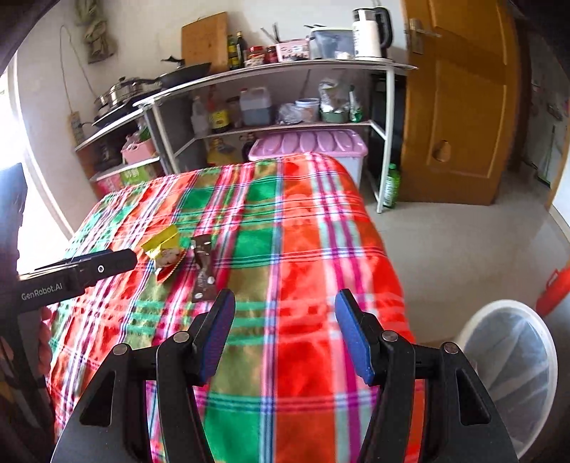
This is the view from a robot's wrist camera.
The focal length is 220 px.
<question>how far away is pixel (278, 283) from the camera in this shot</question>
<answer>20.1 centimeters.</answer>
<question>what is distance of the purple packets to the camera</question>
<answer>Not visible.</answer>
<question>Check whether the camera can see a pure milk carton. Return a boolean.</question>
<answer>False</answer>
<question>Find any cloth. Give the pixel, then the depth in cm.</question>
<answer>(303, 249), 22.7 centimeters</answer>
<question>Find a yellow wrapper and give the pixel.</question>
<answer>(160, 242)</answer>
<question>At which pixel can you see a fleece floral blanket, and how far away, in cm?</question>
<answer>Not found.</answer>
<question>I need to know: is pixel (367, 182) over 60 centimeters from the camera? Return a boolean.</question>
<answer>True</answer>
